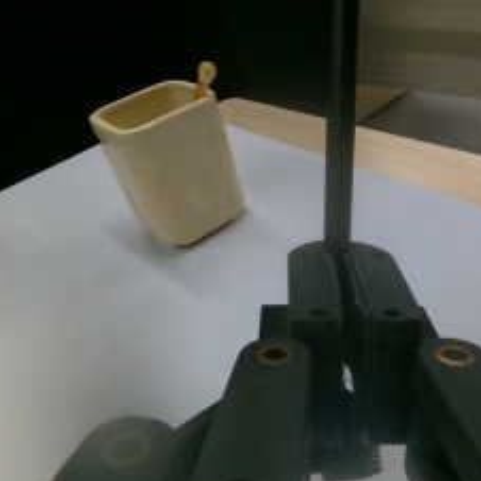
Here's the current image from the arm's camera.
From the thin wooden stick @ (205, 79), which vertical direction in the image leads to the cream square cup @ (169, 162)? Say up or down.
Down
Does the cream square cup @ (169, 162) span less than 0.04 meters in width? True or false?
False
